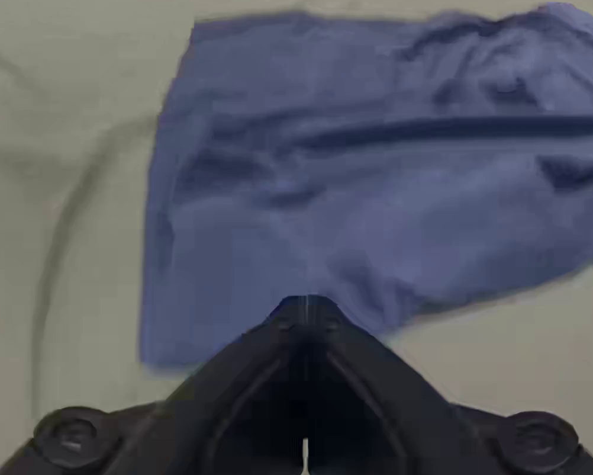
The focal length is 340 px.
Report the depth value at the surface at column 181, row 141.
25.2 centimeters.
Report the depth value at the surface at column 186, row 202.
22.9 centimeters.
Report the depth value at the surface at column 62, row 27.
35.3 centimeters.
Report the depth value at the surface at column 503, row 19.
32.0 centimeters.
